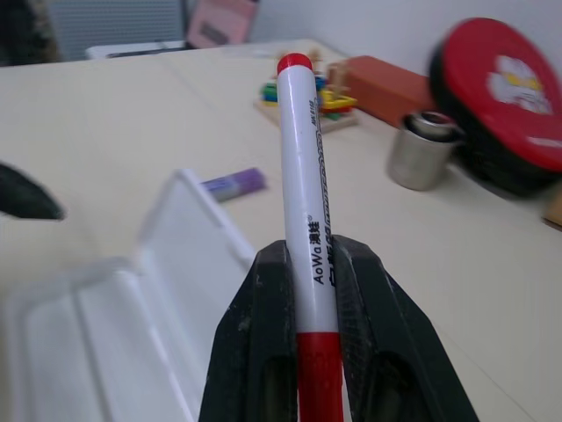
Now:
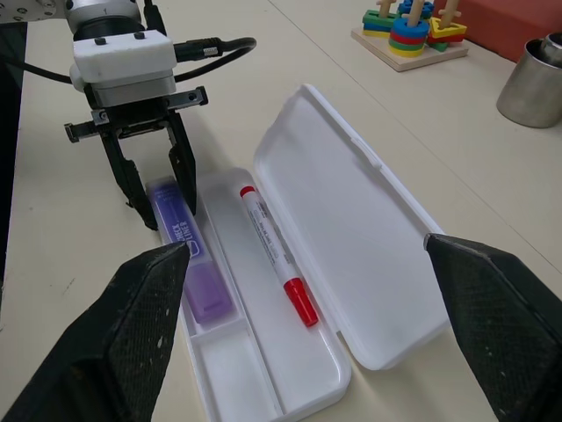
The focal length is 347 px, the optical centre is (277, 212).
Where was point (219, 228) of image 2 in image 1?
[89, 330]
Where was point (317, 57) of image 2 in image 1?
[217, 127]
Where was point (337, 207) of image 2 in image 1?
[214, 301]
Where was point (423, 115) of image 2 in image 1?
hidden
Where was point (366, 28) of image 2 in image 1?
[266, 99]
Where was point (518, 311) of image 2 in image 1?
on the gripper
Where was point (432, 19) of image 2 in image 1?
[324, 92]
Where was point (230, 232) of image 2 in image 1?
[102, 334]
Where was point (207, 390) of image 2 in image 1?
out of view
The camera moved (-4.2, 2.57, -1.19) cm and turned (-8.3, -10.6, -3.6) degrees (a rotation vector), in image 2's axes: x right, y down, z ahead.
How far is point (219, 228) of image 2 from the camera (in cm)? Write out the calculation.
In image 1: (89, 330)
Lens distortion: small
With the camera's turn undone = (89, 330) rotated by (8.3, 10.6, 3.6) degrees = (165, 261)
Disparity in x = 165 - 219 = -54 px
Pixels from centre = 165 - 277 = -112 px
Depth = (focal length × move right - pixels from centre × move ahead) / disparity = (347 × (-4.2) - (-112) × (-1.19)) / (-54) = (-1457.4 - 133.28) / (-54) = -1590.68 / (-54) = 29.5 cm
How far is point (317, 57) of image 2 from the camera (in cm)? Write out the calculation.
In image 1: (217, 127)
Lens distortion: small
With the camera's turn undone = (217, 127) rotated by (8.3, 10.6, 3.6) degrees = (288, 71)
Disparity in x = 288 - 317 = -29 px
Pixels from centre = 288 - 277 = 11 px
Depth = (focal length × move right - pixels from centre × move ahead) / disparity = (347 × (-4.2) - 11 × (-1.19)) / (-29) = (-1457.4 - (-13.09)) / (-29) = -1444.31 / (-29) = 49.8 cm
